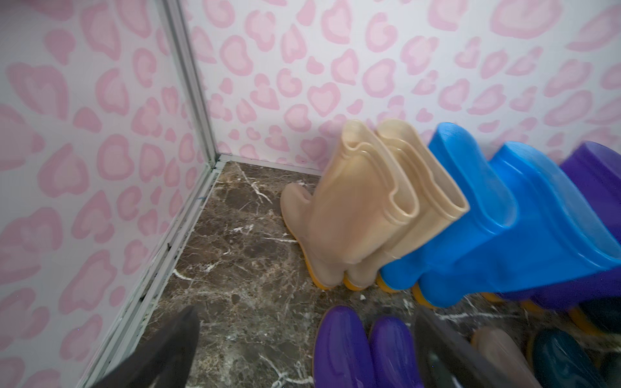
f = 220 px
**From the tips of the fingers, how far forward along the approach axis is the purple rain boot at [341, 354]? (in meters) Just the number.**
0.123

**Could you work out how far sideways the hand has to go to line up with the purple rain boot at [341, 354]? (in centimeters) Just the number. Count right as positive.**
5.7

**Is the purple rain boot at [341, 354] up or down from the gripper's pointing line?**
down

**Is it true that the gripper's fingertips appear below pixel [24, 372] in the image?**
no

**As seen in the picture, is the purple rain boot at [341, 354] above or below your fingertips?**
below

